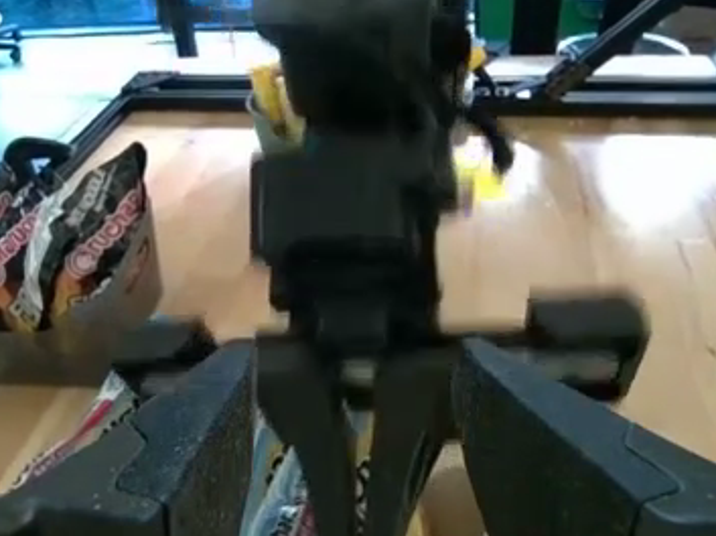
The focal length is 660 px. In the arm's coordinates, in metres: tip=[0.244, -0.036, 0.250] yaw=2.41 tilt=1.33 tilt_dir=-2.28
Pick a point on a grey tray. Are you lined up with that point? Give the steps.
Grey tray: pixel (17, 348)
Spot straight below the gripper: below the picture
Gap right in the picture ≈ -0.217 m
Gap up in the picture ≈ 0.260 m
Picture right, in the arm's axes = (cos(yaw), sin(yaw)) = (cos(2.41), sin(2.41)) = (-0.744, 0.668)
Picture up, in the arm's axes = (-sin(yaw), cos(yaw)) = (-0.668, -0.744)
Move = gap right * picture right + gap up * picture up = -0.217 * (-0.744, 0.668) + 0.260 * (-0.668, -0.744) = (-0.012, -0.338) m
New position = tip + move = (0.244, -0.036) + (-0.012, -0.338) = (0.232, -0.374) m
Length of the move = sqrt((-0.012)^2 + (-0.338)^2) = 0.338 m
Lined up (within 0.02 m)? 0.338 >= 0.02, so no
